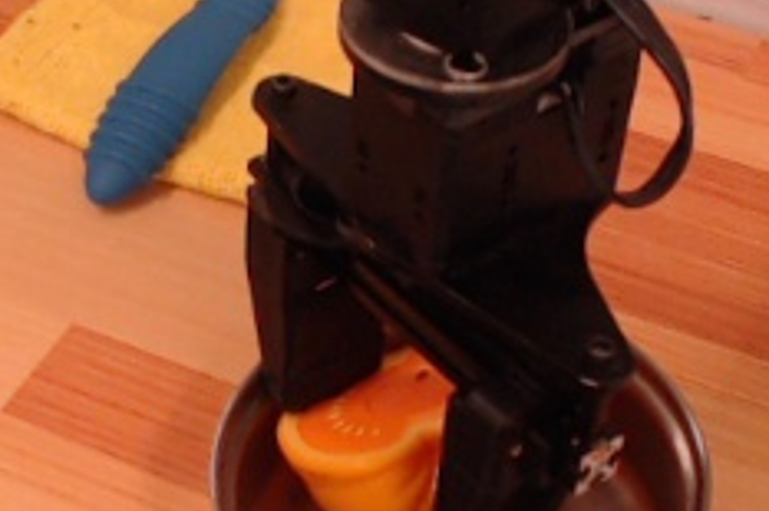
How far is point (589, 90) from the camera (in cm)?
35.4
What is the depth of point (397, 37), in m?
0.334
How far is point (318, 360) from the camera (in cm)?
42.2
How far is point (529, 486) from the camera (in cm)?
38.9
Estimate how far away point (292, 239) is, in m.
0.392
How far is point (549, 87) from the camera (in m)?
0.346
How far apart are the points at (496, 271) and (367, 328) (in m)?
0.072
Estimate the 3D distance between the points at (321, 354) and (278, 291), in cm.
2.7
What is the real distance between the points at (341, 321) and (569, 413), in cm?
7.9
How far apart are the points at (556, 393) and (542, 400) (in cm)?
0.3
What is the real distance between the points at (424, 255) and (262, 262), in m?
0.054
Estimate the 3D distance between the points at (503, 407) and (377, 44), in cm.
6.9
